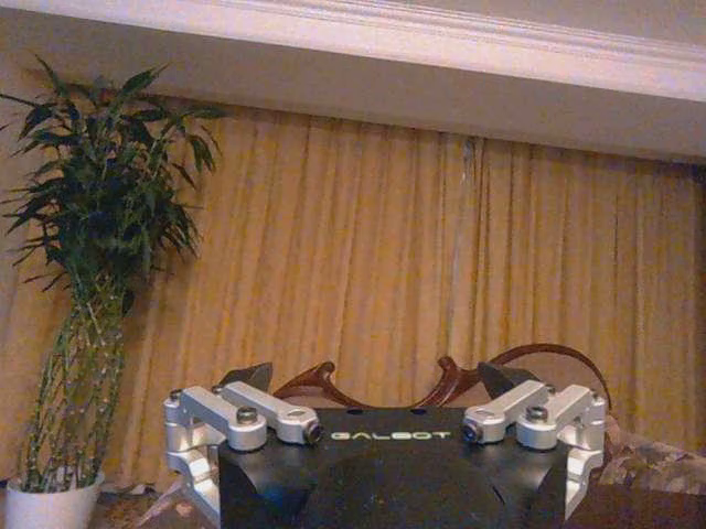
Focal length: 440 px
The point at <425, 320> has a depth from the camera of 2.57 m.
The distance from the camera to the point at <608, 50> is 1.99 m.
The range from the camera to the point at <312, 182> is 2.66 m.
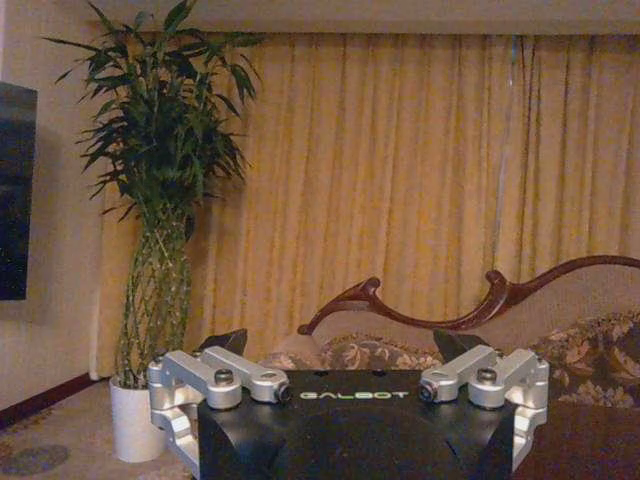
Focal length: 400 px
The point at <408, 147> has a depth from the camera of 2.38 m.
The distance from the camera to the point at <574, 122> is 2.28 m.
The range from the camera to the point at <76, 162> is 2.34 m.
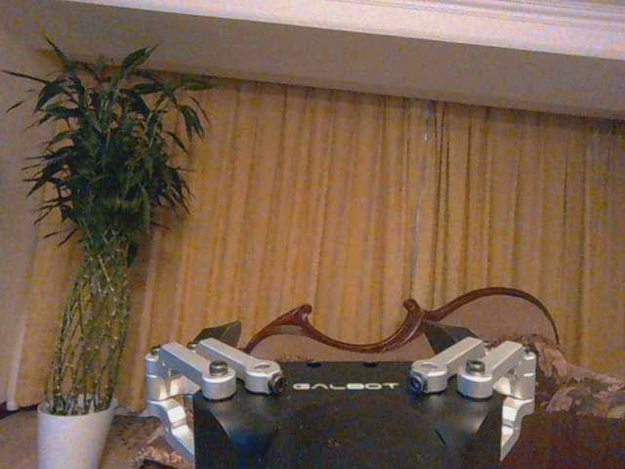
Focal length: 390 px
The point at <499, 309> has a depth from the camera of 2.03 m.
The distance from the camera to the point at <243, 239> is 2.58 m.
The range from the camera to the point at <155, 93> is 2.39 m.
